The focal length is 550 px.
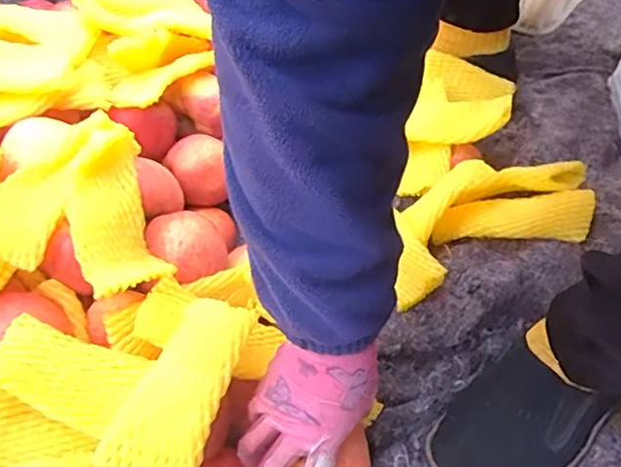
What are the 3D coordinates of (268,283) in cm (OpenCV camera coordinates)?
(-2.6, 3.0, 33.6)

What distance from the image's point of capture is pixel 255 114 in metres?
0.265

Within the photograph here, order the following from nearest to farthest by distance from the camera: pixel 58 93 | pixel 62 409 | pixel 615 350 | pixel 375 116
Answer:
pixel 375 116 < pixel 615 350 < pixel 62 409 < pixel 58 93

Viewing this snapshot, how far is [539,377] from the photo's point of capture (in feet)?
1.515

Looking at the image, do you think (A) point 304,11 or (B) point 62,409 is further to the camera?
(B) point 62,409

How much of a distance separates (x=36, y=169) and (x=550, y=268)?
1.508ft

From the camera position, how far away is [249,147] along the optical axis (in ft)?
0.929

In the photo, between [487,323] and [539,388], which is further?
[487,323]

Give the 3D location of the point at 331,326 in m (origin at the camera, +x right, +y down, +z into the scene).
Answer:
(0.013, 0.057, 0.336)

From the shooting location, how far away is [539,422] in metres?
0.453

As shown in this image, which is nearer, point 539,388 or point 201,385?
point 201,385

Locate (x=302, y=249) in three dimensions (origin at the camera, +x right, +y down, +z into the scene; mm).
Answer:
(-5, 9, 311)

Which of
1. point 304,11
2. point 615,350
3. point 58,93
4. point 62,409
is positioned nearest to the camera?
point 304,11

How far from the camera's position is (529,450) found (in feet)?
1.477

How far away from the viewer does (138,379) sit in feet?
1.310

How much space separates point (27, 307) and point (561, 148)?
566 mm

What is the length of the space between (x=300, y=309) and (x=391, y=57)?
0.504 feet

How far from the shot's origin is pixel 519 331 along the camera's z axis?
53.5 centimetres

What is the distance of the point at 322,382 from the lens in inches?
15.27

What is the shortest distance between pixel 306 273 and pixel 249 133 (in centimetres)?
8.8

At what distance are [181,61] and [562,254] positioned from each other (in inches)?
16.53

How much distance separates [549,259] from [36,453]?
18.09 inches

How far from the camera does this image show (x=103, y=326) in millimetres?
446
